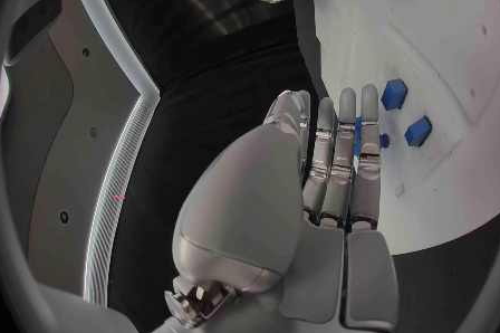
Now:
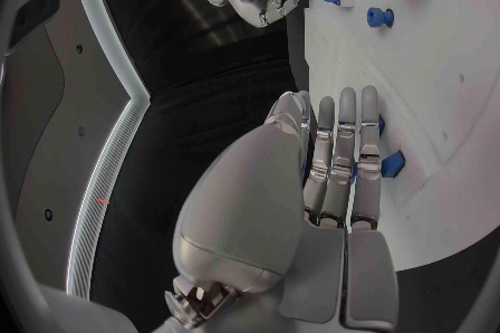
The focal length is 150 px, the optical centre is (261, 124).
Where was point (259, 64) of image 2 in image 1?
[267, 49]
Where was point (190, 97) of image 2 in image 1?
[199, 88]
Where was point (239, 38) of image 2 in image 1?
[245, 25]
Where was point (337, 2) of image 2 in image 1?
out of view
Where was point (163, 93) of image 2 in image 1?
[172, 87]
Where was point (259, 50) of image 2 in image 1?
[267, 36]
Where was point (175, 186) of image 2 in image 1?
[189, 177]
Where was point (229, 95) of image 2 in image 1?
[239, 83]
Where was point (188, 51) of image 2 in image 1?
[195, 43]
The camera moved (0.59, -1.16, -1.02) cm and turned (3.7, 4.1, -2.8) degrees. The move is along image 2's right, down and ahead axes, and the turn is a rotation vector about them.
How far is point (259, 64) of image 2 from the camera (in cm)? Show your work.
In image 1: (267, 49)
Lens distortion: too large to triangulate
Estimated depth ≈ 117.8 cm
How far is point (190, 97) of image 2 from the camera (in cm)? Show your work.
In image 1: (199, 88)
Lens distortion: too large to triangulate
Estimated depth ≈ 119.1 cm
